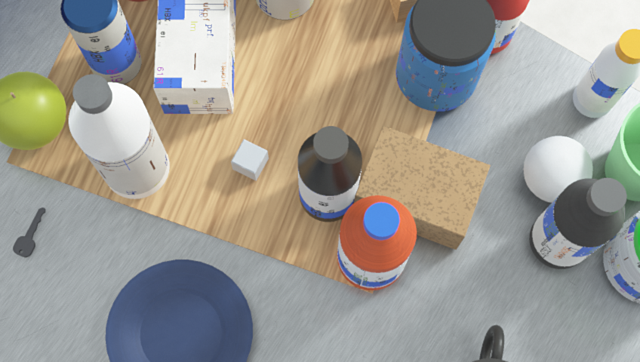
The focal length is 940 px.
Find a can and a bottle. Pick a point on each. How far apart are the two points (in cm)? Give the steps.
Can: at (103, 38), depth ~ 87.7 cm
Bottle: at (328, 173), depth ~ 82.2 cm
Difference across the image ~ 24.6 cm
Depth difference = 87.7 - 82.2 = 5.5 cm
Total distance = sqrt(difference across the image**2 + depth difference**2) = sqrt(24.6**2 + 5.5**2) = 25.2 cm
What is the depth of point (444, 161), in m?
0.905
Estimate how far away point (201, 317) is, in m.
0.915
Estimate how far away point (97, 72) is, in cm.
95.3
